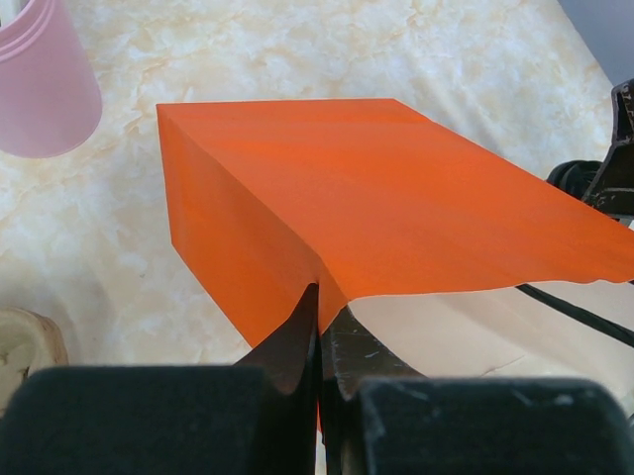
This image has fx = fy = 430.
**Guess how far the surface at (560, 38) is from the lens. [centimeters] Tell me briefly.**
In this image, the depth of the surface at (560, 38) is roughly 58.0 cm.

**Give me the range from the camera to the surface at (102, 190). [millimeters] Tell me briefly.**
The estimated depth of the surface at (102, 190) from the camera is 387 mm.

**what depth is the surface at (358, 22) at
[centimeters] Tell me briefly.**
The camera is separated from the surface at (358, 22) by 49.8 cm.

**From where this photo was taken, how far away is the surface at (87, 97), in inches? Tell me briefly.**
Along the camera's viewing axis, the surface at (87, 97) is 14.3 in out.

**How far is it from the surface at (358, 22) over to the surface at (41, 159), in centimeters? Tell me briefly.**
The distance from the surface at (358, 22) to the surface at (41, 159) is 36.5 cm.

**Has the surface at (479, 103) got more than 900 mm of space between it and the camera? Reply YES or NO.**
NO.

